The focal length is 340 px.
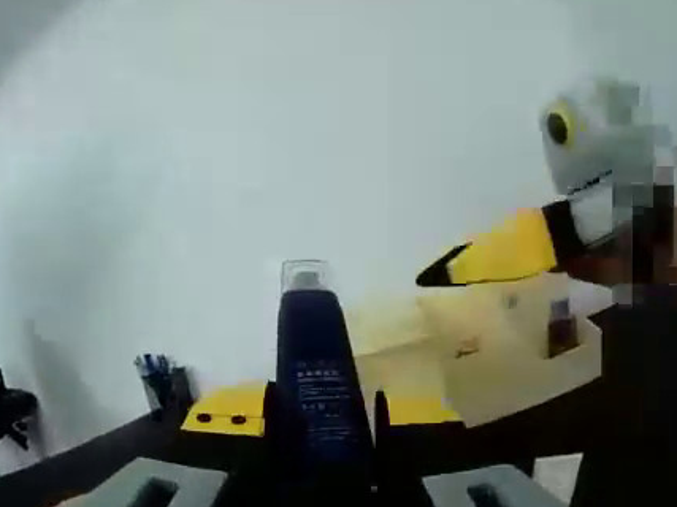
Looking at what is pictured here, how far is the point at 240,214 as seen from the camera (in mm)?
642

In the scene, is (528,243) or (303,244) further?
(303,244)

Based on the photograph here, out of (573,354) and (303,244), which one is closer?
(573,354)

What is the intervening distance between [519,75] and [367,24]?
35.0cm

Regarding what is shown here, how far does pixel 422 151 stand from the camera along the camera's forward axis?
23.09 inches

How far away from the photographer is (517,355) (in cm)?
38.7

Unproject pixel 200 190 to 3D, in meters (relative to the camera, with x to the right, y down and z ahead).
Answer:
(-0.292, -0.131, 0.661)

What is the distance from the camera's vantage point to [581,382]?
1.012ft

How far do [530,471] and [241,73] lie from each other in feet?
2.762

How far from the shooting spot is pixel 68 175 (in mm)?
742

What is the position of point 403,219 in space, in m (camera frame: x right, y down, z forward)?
(0.115, -0.060, 0.587)

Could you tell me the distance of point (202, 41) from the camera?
2.264 ft

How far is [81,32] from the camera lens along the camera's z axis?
80.1 centimetres

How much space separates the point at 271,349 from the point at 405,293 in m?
0.270

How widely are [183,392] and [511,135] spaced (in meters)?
0.821

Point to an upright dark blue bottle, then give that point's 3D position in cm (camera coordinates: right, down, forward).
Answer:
(317, 368), at (-0.7, 3.9, 11.0)

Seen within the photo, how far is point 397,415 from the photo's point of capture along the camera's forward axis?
3.32 inches

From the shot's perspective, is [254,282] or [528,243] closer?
[528,243]
